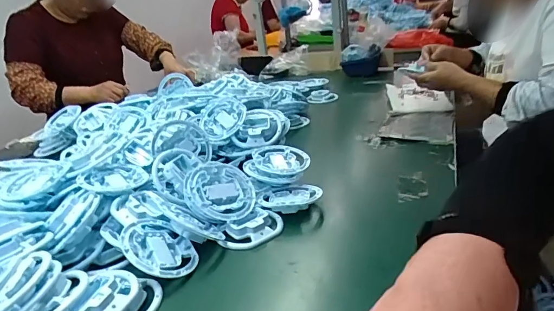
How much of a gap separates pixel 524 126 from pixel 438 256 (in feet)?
0.648

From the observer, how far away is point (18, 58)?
58.96 inches

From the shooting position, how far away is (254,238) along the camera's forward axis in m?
0.583

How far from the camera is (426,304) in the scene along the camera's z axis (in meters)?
0.220

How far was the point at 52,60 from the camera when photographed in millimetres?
1514

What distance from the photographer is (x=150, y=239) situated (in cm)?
55.7

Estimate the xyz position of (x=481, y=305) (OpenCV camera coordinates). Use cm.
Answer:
(11.1, 8.1, 21.5)

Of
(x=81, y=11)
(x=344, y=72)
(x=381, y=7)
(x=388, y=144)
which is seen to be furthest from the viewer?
(x=381, y=7)

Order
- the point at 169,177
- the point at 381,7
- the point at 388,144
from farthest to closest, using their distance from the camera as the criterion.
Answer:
the point at 381,7, the point at 388,144, the point at 169,177

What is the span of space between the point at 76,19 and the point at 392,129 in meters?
1.301

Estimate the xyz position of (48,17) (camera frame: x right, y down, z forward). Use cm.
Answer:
(-86.2, -52.0, 150.1)

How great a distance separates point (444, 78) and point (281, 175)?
1.622 ft

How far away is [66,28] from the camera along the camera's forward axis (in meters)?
1.532

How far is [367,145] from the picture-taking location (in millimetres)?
866

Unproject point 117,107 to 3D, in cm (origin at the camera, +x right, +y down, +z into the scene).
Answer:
(-42.6, -12.8, 106.3)

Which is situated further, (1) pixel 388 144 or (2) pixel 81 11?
(2) pixel 81 11

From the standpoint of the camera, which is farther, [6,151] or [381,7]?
[381,7]

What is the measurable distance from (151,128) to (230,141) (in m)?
0.156

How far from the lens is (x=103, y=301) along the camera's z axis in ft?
1.488

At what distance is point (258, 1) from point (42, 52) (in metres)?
1.160

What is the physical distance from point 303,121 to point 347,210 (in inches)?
14.02

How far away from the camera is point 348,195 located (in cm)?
76.8

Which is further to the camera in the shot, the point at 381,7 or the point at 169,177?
the point at 381,7
